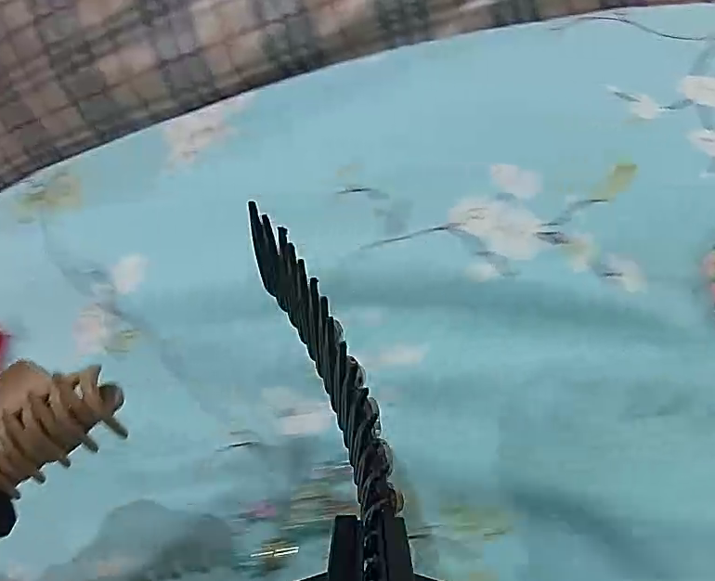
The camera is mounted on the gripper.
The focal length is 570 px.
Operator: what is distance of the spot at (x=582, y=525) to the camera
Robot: 15.3cm
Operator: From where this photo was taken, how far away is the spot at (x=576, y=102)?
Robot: 26.2cm
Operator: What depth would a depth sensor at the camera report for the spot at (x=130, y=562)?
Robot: 22.6cm
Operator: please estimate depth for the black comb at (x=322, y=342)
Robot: 15.5cm
